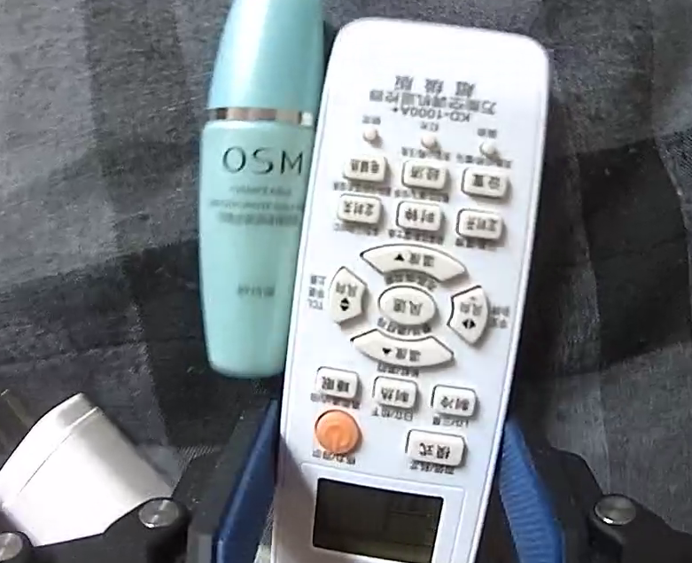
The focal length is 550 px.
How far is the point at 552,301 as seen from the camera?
0.119 metres

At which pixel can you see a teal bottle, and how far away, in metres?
(257, 184), 0.109 metres

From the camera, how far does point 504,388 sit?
10.5cm

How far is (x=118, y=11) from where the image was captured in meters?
0.122

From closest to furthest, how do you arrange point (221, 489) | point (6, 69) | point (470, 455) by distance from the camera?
point (221, 489) < point (470, 455) < point (6, 69)

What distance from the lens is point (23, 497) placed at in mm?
129

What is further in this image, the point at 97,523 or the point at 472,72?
the point at 97,523

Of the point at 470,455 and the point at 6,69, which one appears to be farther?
the point at 6,69

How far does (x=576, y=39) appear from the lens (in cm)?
10.8

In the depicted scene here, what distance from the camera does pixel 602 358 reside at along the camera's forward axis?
0.391 ft

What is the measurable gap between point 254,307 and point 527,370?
2.52 inches

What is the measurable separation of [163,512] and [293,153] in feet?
0.234

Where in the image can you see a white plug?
[71, 473]

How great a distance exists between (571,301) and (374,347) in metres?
0.048

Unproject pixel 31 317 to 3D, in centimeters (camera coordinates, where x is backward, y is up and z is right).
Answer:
(-13.8, -1.1, -9.1)

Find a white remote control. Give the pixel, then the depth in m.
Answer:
(412,308), 0.105 m

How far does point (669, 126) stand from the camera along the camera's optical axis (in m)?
0.109

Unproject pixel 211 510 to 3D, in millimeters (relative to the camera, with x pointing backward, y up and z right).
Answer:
(-79, -36, -22)

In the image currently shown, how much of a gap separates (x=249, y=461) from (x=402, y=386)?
0.034m

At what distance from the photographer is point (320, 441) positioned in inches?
4.35
